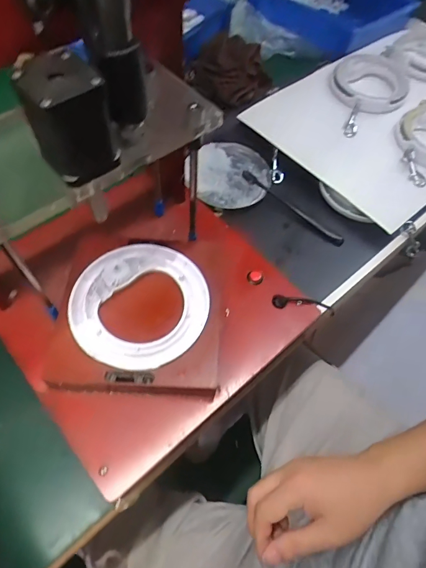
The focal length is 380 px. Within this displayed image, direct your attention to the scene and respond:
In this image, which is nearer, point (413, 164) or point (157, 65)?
point (157, 65)

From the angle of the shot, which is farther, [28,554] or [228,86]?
[228,86]

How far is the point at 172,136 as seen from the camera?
0.933 feet

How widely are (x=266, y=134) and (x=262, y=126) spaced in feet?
0.071

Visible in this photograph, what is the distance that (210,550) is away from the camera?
52.8 cm

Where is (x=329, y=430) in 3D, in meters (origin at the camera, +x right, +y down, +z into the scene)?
(0.182, 0.230, 0.587)

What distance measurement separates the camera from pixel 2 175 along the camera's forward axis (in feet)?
0.801

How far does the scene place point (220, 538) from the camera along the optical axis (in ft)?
1.761

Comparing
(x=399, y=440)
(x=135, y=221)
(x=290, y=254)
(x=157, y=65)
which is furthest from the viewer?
(x=290, y=254)

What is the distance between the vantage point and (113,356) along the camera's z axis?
1.140 ft

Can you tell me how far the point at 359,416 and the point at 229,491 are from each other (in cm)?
43.8

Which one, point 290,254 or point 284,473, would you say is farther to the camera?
point 290,254

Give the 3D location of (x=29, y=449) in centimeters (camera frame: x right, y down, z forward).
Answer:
(-19.2, 17.3, 39.2)

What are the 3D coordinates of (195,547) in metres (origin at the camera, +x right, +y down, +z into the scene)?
(-0.025, 0.375, 0.535)

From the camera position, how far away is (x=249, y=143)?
0.591 metres

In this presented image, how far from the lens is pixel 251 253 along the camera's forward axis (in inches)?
17.87

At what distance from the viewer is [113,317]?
14.24 inches

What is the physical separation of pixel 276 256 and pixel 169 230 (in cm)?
15.2

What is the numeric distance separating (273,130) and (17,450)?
2.090 feet

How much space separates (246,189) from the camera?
0.569 meters

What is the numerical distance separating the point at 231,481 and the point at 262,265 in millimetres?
650

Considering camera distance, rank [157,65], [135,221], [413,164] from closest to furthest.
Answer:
[157,65], [135,221], [413,164]

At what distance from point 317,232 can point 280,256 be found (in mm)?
67
